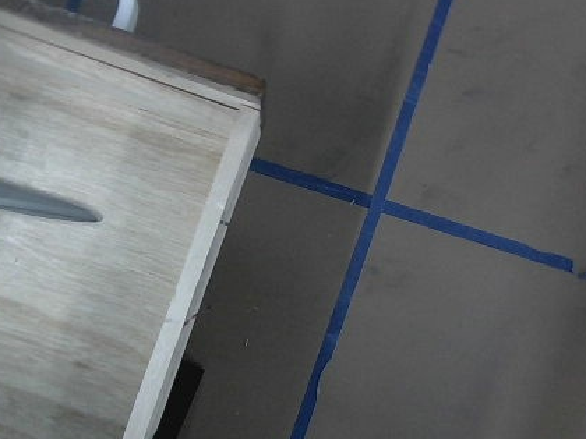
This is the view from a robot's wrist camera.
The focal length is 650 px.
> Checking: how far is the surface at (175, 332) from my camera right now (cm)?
30.5 cm or so.
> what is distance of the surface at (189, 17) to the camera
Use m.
Around 0.456 m.
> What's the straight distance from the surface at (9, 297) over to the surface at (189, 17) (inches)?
Just about 8.9 in.
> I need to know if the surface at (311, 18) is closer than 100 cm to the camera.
Yes
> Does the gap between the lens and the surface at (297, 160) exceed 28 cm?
Yes
